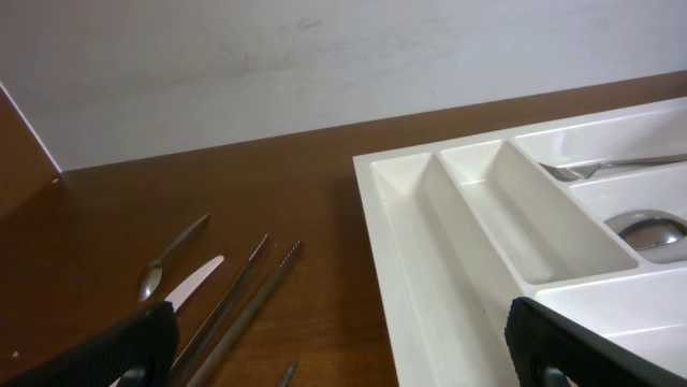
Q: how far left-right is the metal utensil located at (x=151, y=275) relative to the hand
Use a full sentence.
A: Measured sideways from the fingers, the position of the metal utensil located at (x=151, y=275) is 7.9 in left.
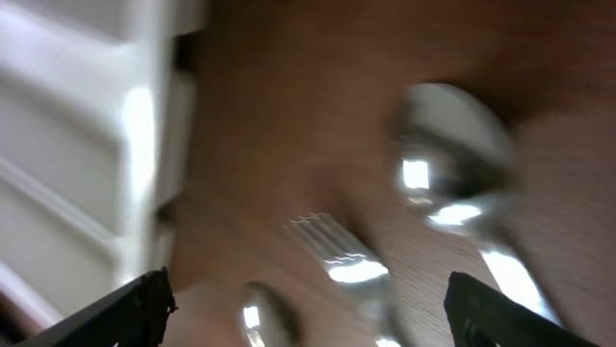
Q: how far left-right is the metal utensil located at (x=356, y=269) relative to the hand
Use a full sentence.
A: Measured sideways from the fingers, the position of the metal utensil located at (x=356, y=269) is 1.1 in right.
